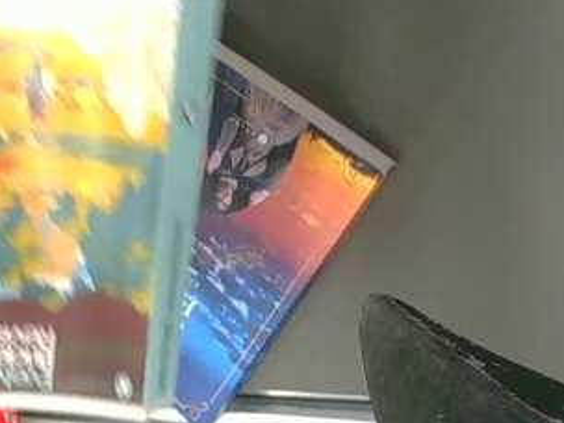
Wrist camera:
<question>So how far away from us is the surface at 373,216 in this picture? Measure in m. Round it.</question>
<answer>About 0.41 meters.</answer>
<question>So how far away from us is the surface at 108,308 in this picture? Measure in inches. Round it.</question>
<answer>About 12 inches.</answer>
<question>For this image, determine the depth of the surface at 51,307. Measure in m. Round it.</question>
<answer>About 0.30 meters.</answer>
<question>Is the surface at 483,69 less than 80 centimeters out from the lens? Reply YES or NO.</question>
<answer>YES.</answer>
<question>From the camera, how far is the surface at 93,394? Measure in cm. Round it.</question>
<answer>About 32 centimeters.</answer>
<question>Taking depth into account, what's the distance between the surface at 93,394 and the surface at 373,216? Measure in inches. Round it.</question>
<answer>About 7 inches.</answer>
